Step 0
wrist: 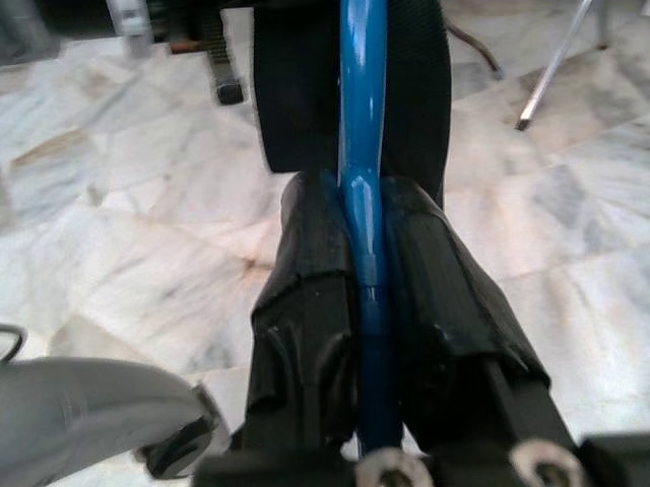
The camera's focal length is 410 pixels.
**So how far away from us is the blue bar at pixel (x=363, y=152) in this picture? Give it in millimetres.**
84mm

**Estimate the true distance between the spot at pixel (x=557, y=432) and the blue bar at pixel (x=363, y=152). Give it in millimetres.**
60mm

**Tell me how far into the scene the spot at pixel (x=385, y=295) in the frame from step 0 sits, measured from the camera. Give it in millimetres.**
72mm

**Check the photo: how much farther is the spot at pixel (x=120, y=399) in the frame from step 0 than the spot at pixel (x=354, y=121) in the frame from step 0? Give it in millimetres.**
248mm

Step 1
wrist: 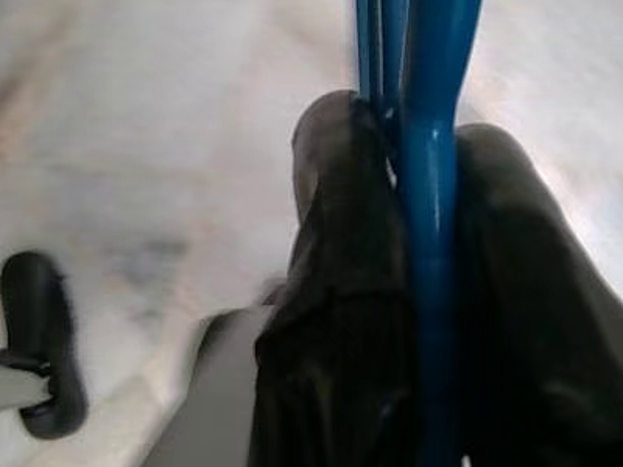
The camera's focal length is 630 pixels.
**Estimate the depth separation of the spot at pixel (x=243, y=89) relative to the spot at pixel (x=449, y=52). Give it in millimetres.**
583mm

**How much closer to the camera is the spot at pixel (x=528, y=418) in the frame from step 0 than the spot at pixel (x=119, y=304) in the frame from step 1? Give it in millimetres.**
579mm

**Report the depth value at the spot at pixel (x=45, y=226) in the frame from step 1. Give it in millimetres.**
646mm

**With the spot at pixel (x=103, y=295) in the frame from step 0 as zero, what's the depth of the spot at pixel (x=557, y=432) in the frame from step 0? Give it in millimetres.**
-977mm

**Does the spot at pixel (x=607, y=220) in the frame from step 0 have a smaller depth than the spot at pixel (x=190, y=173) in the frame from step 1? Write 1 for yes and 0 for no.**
0

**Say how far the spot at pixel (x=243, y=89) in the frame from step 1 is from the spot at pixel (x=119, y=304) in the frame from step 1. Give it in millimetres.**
254mm

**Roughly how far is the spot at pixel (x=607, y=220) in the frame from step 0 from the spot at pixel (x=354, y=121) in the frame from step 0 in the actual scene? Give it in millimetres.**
1050mm

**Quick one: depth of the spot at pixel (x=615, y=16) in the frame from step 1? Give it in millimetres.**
655mm

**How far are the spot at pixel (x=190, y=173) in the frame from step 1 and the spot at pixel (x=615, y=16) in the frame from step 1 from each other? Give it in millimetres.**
478mm

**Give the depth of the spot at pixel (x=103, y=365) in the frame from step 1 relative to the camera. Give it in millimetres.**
652mm

